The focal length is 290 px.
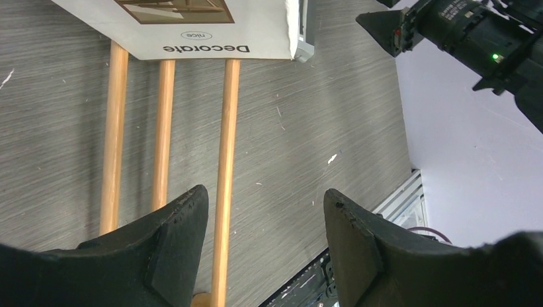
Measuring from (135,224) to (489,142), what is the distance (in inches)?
28.45

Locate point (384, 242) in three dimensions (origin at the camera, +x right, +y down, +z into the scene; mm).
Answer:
(29, 23, 73)

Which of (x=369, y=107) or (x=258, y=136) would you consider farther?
(x=369, y=107)

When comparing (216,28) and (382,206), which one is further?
(382,206)

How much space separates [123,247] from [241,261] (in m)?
0.365

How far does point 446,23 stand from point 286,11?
0.233 m

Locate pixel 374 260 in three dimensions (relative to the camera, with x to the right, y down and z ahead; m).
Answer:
(0.027, 0.028, 0.075)

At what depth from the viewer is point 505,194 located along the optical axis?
0.618 metres

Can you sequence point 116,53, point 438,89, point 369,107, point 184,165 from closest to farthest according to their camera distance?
point 116,53 < point 184,165 < point 369,107 < point 438,89

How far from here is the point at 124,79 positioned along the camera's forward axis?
26.8 centimetres

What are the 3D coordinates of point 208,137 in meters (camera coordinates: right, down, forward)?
(-0.082, -0.020, 0.368)

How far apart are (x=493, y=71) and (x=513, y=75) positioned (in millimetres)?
18

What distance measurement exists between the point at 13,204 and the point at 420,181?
79.6 centimetres

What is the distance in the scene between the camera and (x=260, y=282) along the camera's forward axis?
1.408 feet

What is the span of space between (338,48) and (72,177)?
459mm

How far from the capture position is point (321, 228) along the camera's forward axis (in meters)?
0.510

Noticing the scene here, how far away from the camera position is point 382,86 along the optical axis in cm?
62.5

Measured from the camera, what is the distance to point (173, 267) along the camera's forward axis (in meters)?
0.093

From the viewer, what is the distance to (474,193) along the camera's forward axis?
26.15 inches

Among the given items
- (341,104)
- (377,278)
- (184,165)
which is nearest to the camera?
(377,278)

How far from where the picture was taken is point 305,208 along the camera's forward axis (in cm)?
48.4

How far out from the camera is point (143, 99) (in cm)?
31.7

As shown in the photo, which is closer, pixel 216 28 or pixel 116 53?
pixel 216 28
